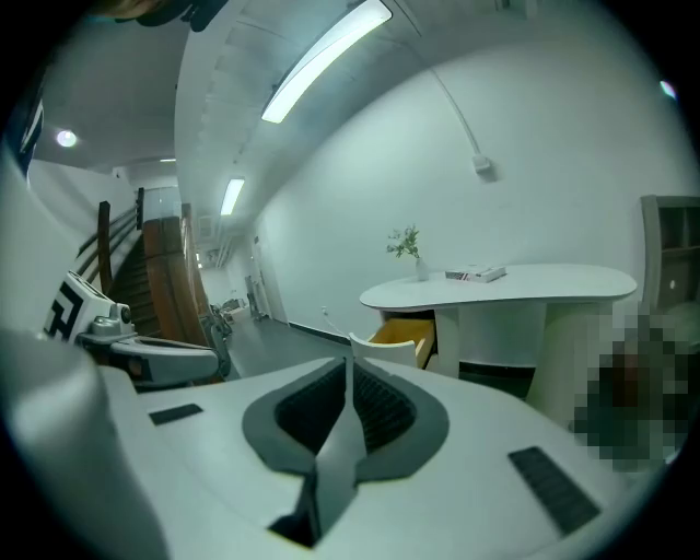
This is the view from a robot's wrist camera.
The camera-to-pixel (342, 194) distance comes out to 1.4 metres.
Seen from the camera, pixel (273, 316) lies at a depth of 3.5 metres.
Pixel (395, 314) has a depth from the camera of 0.8 metres.
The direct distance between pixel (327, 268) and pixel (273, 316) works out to 2.5 metres.
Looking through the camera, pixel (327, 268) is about 1.8 metres away.
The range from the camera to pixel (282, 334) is 2.6 metres.
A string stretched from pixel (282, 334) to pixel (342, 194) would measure 2.4 metres.
